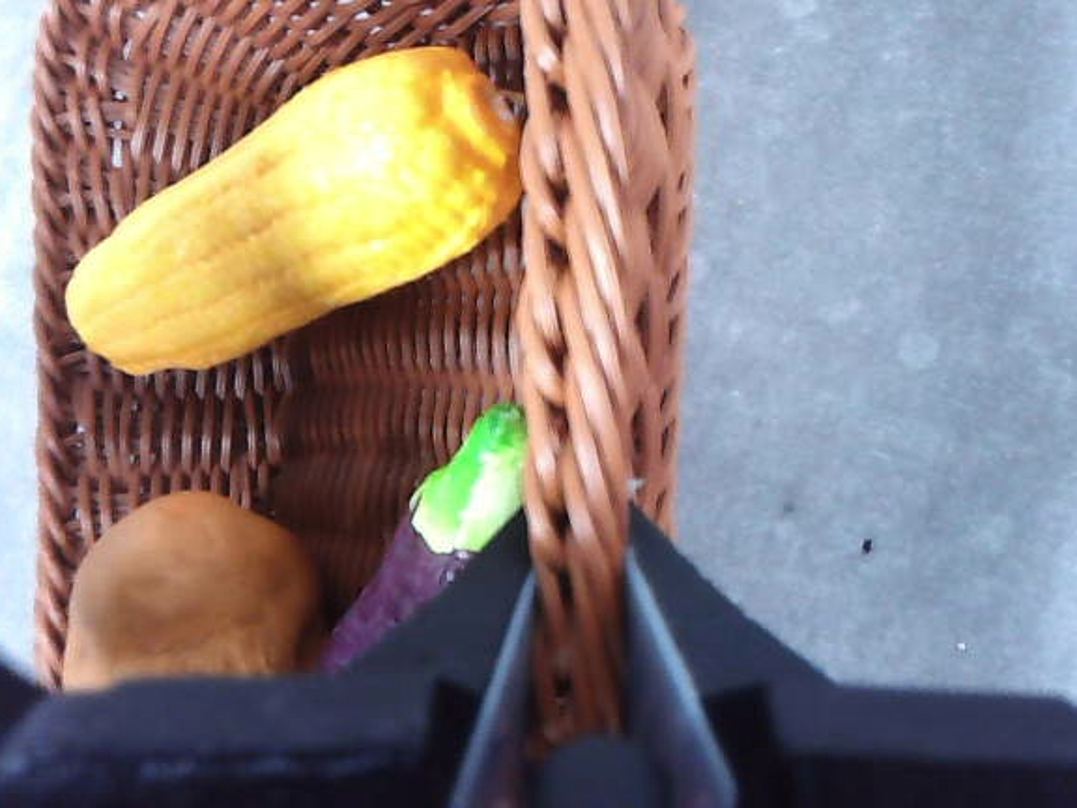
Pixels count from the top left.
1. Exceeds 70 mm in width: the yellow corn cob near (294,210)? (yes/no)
No.
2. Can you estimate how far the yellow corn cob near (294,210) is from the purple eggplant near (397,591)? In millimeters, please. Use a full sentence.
The yellow corn cob near (294,210) lies at a distance from the purple eggplant near (397,591) of about 77 mm.
